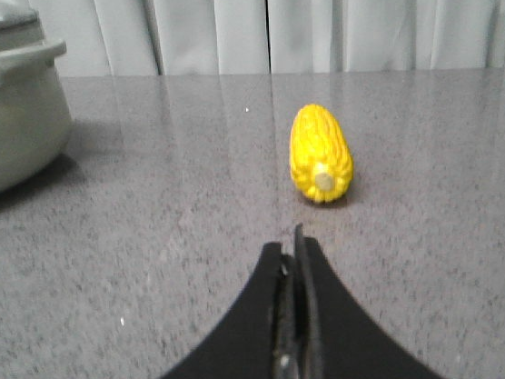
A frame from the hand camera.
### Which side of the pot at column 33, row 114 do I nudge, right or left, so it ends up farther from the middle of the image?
right

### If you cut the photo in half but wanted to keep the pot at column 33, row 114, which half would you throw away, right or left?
right

